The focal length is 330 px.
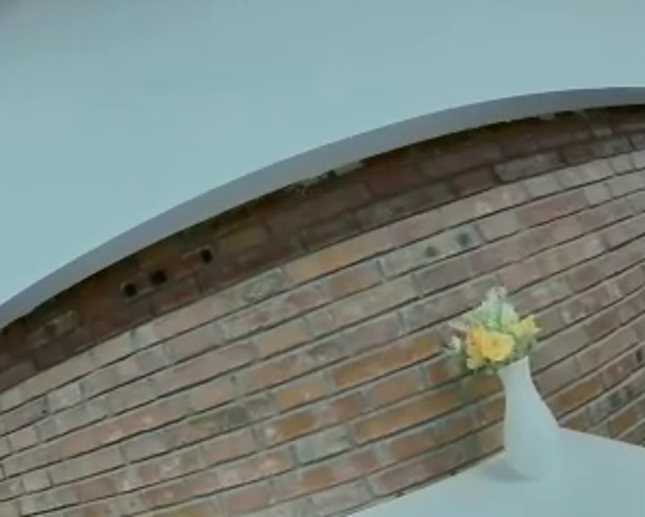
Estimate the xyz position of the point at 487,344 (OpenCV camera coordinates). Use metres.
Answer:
(0.250, 0.116, 0.473)

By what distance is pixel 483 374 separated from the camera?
637mm

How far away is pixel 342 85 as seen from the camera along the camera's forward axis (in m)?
0.668

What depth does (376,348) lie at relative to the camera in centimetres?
64.1

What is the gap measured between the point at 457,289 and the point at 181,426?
2.108 feet

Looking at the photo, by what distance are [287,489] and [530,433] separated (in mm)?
458

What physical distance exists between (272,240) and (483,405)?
0.553 meters

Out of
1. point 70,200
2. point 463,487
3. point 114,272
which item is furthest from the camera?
point 114,272

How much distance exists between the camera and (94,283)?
65.0 centimetres

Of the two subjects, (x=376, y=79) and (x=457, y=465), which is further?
(x=376, y=79)

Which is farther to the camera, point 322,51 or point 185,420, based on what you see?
point 322,51

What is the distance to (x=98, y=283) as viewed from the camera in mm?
651

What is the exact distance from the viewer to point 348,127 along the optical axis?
63.5cm

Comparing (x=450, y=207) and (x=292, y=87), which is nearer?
(x=292, y=87)

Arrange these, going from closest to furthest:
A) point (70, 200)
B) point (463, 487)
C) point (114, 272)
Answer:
1. point (463, 487)
2. point (70, 200)
3. point (114, 272)

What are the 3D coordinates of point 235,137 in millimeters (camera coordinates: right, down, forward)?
(-155, -234, 619)

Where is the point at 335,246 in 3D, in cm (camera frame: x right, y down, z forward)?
(2.7, -2.5, 70.4)

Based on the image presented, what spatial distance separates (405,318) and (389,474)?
1.031ft

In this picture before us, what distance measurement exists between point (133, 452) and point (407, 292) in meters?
0.678

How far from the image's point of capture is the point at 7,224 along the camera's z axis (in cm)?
54.6

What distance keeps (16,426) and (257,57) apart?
1055 mm

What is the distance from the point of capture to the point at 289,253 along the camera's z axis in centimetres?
69.4

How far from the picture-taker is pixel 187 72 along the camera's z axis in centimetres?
67.4
